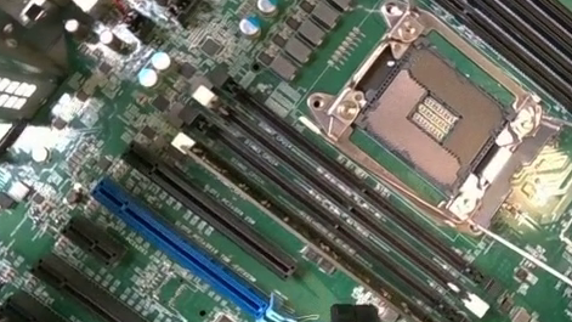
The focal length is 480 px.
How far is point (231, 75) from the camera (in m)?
0.217
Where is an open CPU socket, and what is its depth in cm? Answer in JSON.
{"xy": [435, 112], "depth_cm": 22.5}
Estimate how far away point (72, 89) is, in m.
0.212
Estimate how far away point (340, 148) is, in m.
0.219
